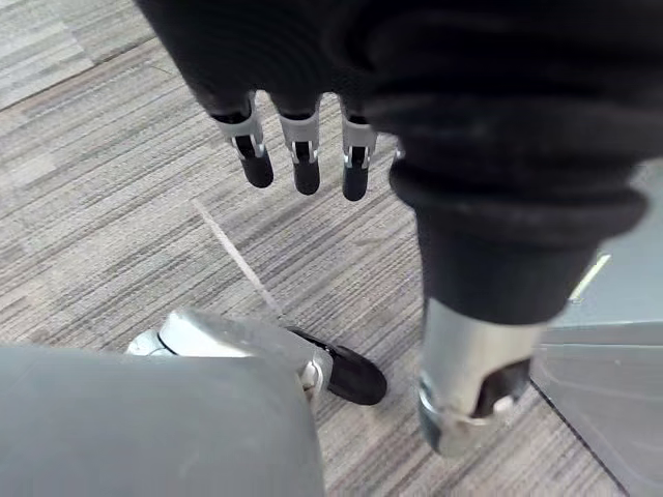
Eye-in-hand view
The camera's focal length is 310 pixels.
Would you say point (13, 150) is behind point (300, 116), depth-wise, from the camera's view? Yes or no? -> yes
Determine whether point (193, 49) or point (258, 220) is closer to the camera. -> Point (193, 49).
Let me check the distance from point (64, 36) to point (300, 116). -> approx 0.77 meters
how far point (22, 86) from point (258, 220) -> About 0.50 meters apart.
Point (22, 86) closer than 0.3 meters to the lens? Yes or no? -> no
Need depth of point (530, 409) from the camera. -> It's about 0.51 meters away.
